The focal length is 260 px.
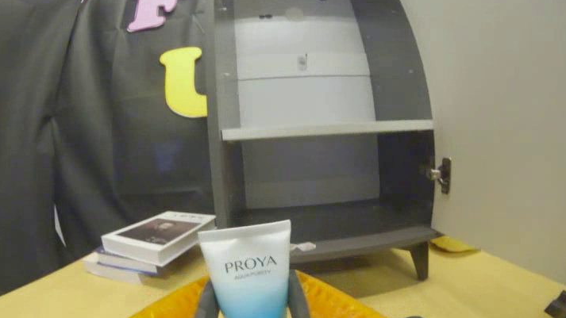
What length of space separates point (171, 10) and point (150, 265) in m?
1.08

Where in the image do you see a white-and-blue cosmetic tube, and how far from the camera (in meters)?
(251, 296), 0.122 meters

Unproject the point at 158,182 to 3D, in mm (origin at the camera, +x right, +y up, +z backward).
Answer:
(-439, -99, -818)

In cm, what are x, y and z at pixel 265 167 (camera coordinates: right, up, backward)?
(-4.1, -2.4, -60.6)

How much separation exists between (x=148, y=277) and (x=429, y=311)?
1.948 feet

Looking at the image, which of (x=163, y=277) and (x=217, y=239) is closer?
(x=217, y=239)

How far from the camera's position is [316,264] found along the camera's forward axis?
54.4 cm

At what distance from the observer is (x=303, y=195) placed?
24.37 inches

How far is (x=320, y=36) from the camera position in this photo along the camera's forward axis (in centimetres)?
62.5

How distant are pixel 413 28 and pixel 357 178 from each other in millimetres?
431

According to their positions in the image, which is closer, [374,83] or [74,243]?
[374,83]

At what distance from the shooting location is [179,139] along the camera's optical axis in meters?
0.82

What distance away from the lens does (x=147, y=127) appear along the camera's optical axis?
2.653 feet

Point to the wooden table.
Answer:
(483, 308)

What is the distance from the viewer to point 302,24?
0.62m

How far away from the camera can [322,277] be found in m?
0.48

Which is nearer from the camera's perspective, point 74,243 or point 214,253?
point 214,253

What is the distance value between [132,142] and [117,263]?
1.753 ft

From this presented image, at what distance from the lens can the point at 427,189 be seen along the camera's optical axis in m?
0.40

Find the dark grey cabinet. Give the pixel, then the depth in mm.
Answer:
(316, 101), 629 mm
